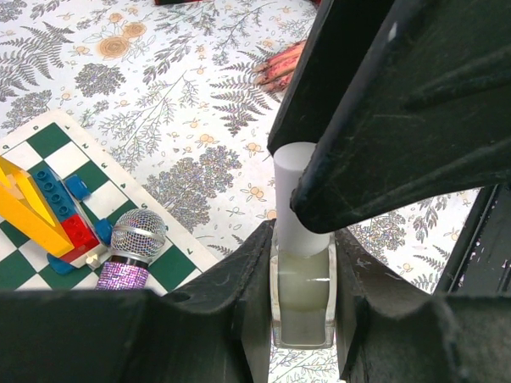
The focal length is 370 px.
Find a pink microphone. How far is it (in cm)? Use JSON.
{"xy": [139, 230], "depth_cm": 34.4}
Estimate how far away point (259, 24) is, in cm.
54.9
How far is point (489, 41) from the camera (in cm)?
6.5
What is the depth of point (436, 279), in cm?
40.7
